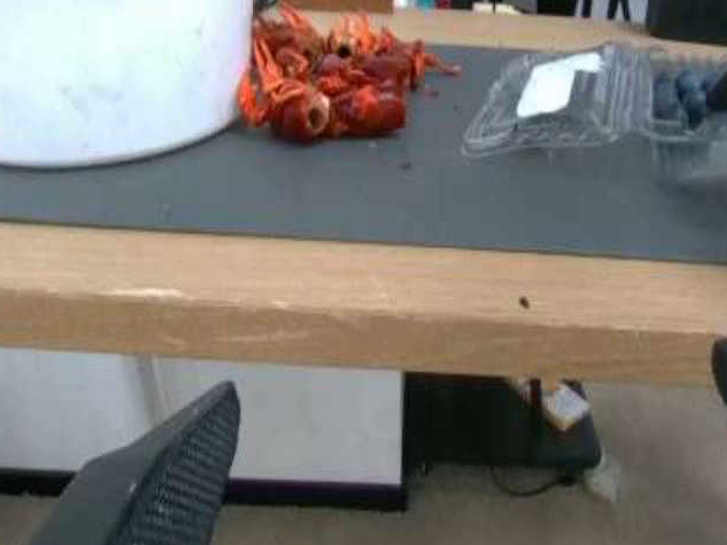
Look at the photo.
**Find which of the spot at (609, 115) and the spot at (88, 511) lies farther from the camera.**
The spot at (609, 115) is deeper.

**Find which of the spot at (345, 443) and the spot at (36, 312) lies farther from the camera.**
The spot at (345, 443) is deeper.

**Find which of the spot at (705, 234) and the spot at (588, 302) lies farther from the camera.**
The spot at (705, 234) is deeper.

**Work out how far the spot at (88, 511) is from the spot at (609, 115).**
It comes to 333 millimeters.

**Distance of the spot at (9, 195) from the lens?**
Looks like 311 millimeters.

